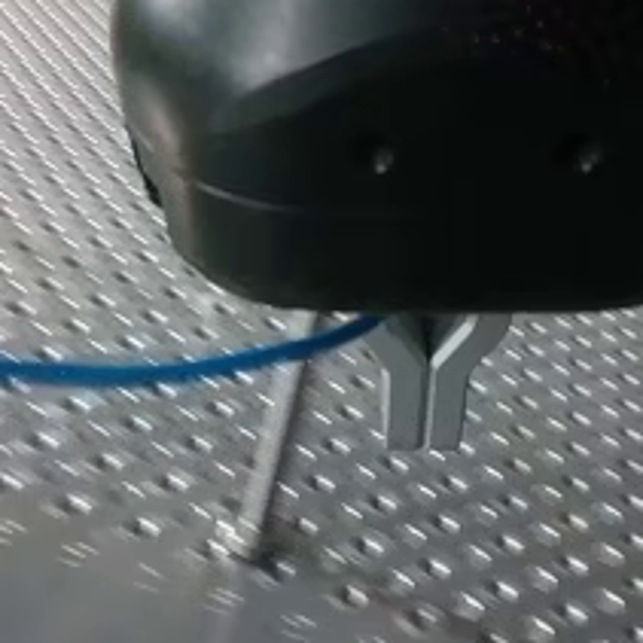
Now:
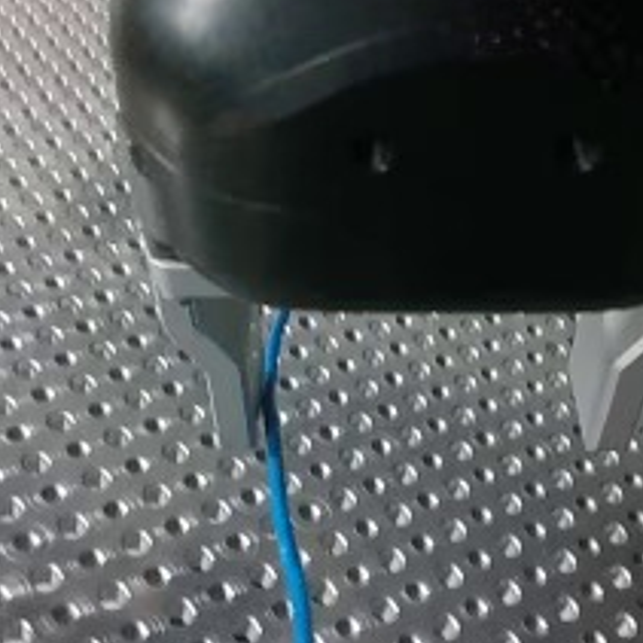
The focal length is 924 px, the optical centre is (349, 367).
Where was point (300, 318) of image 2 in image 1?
hidden
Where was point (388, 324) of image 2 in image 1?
hidden
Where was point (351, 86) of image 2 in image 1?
on the gripper
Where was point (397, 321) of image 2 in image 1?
hidden
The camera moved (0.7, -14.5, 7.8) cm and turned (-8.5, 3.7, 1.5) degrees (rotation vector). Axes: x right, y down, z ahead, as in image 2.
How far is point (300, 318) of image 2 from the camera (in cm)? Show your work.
Match in image 1: hidden, so can't triangulate
Depth by eye ≈ 38.9 cm
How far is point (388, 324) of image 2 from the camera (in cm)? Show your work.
Match in image 1: hidden, so can't triangulate
Depth by eye ≈ 40.0 cm
